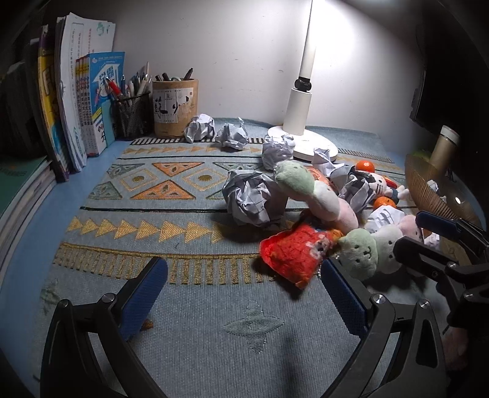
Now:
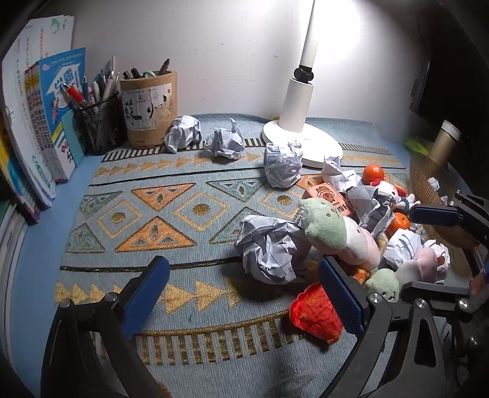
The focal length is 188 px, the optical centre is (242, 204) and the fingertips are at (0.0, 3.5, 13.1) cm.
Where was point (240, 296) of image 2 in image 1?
[222, 236]
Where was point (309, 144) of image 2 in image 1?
[306, 145]
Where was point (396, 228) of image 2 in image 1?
[379, 205]
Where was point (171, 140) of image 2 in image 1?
[189, 131]
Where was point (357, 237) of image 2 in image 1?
[326, 193]
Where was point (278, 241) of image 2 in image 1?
[255, 187]
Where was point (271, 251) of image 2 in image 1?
[249, 194]
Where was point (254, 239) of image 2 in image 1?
[236, 184]
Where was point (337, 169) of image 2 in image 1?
[325, 158]
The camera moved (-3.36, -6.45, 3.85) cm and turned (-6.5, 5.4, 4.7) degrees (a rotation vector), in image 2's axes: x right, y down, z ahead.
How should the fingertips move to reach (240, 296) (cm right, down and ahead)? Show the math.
Same point in image 1: (222, 236)
Lens distortion: too large to triangulate
Estimated depth ≈ 14.4 cm
Right of the camera ≈ -0.2 cm
Down from the camera ≈ 7.7 cm
Offset = (right, down, depth) − fingertips = (-0.2, 7.7, 14.4) − (0.0, 3.5, 13.1) = (-0.2, 4.2, 1.3) cm
Between the fingers? no
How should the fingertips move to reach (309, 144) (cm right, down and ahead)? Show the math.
Same point in image 1: (306, 145)
Lens distortion: small
Without the rotation = (306, 145) rotated by (6.5, -5.4, -4.7) degrees = (283, 118)
Shift in x = 283 − 309 = -26 px
Pixels from centre = 283 − 242 = 41 px
Depth = (focal length × move right − pixels from centre × move ahead) / shift = (188 × (-3.36) − 41 × 3.85) / (-26) = (-631.68 − 157.85) / (-26) = -789.53 / (-26) = 30.4 cm
Right of the camera ≈ 11.7 cm
Down from the camera ≈ -10.4 cm
Offset = (right, down, depth) − fingertips = (11.7, -10.4, 30.4) − (0.0, 3.5, 13.1) = (11.7, -13.9, 17.3) cm
Between the fingers? no
